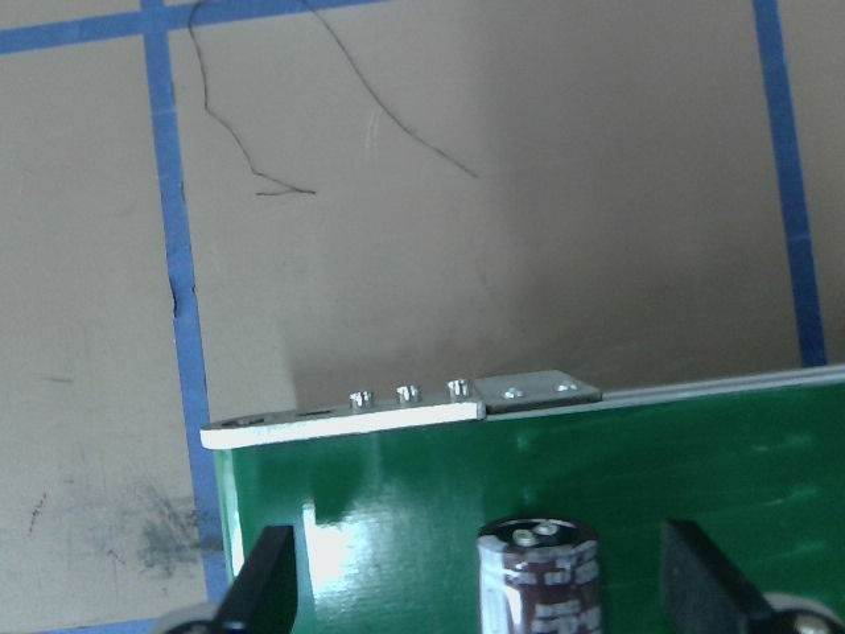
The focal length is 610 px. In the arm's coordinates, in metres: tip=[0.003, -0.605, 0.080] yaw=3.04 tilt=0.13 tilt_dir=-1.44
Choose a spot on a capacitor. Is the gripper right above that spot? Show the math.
Capacitor: pixel (540, 577)
Going straight down, the gripper lands at: (471, 523)
Gap right in the picture ≈ 0.018 m
Gap up in the picture ≈ -0.011 m
Picture right, in the arm's axes = (cos(yaw), sin(yaw)) = (cos(3.04), sin(3.04)) = (-0.995, 0.101)
Picture up, in the arm's axes = (-sin(yaw), cos(yaw)) = (-0.101, -0.995)
Move = gap right · picture right + gap up · picture up = 0.018 · (-0.995, 0.101) + (-0.011) · (-0.101, -0.995) = (-0.017, 0.013) m
Goal = tip + move = (0.003, -0.605) + (-0.017, 0.013) = (-0.014, -0.592) m
Length of the move = √((-0.017)² + 0.013²) = 0.021 m
Lined up (within 0.02 m)? 0.021 ≥ 0.02, so no
